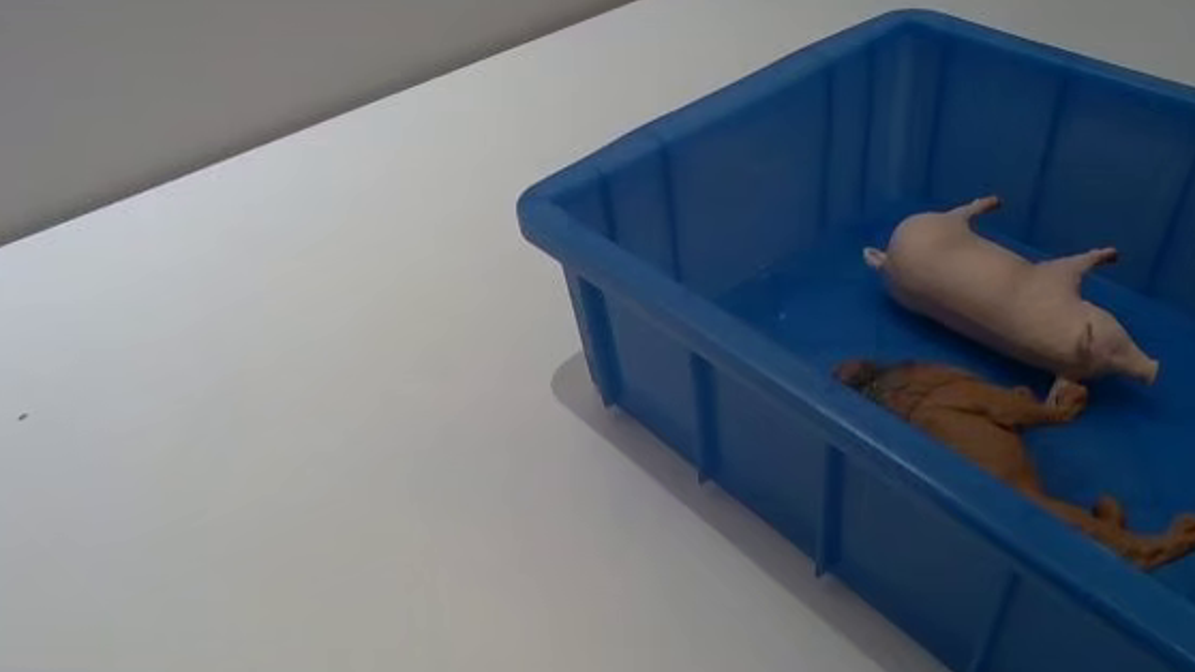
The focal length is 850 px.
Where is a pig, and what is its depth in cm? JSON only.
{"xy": [1024, 309], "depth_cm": 24.6}
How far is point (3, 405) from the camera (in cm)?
29.2
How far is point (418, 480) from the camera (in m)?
0.261
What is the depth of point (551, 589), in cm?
23.1
